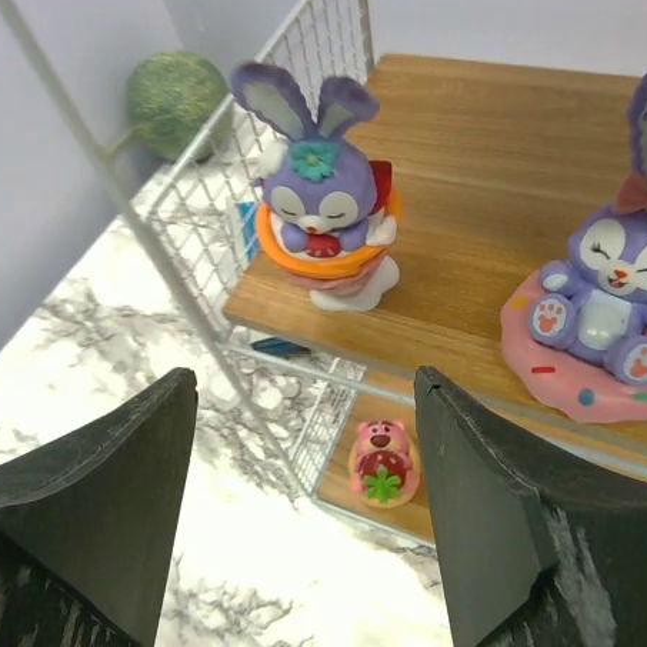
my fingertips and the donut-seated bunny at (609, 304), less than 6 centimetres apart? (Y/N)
N
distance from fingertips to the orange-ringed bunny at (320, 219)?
Something like 5.5 centimetres.
